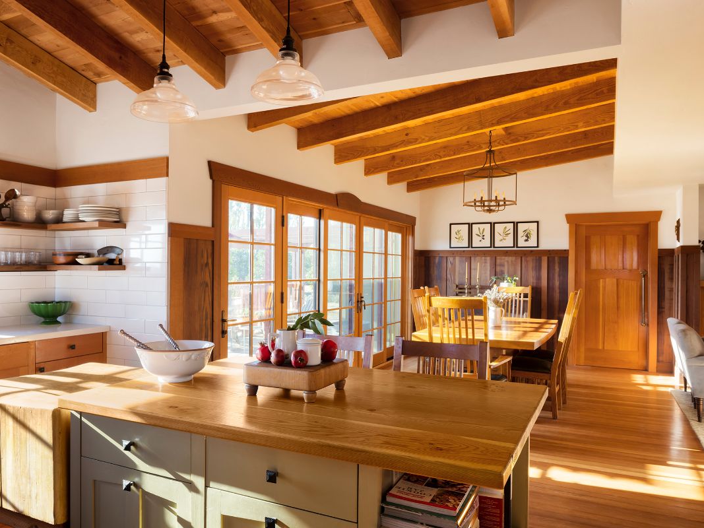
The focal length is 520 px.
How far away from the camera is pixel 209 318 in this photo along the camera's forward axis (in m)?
3.73

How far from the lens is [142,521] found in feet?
5.54

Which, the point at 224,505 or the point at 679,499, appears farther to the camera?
the point at 679,499

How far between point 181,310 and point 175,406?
1.86 meters

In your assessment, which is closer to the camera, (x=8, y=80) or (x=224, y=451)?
(x=224, y=451)

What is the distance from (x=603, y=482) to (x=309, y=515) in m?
2.46

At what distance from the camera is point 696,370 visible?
4.45m

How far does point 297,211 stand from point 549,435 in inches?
113

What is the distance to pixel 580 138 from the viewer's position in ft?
19.5

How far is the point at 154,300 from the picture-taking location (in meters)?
3.40

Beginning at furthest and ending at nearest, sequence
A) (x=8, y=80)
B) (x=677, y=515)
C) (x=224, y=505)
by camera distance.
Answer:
(x=8, y=80)
(x=677, y=515)
(x=224, y=505)

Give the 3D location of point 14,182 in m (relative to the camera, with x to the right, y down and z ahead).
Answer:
(-2.34, -0.57, 3.59)

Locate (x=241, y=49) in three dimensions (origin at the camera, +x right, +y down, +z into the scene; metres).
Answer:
(-0.65, -1.27, 3.09)

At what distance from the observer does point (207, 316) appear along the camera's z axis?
12.2 ft

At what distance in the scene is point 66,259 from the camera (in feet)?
11.5

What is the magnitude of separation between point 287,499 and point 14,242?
3.18m

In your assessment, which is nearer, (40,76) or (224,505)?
(224,505)

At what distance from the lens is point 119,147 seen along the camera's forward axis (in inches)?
140

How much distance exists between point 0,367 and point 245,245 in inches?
71.9

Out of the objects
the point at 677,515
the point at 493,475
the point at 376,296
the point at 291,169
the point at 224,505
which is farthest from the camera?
the point at 376,296

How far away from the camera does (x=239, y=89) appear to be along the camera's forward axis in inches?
124

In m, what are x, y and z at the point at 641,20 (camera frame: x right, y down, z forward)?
(1.06, -0.89, 1.93)

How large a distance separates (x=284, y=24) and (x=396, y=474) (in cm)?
234
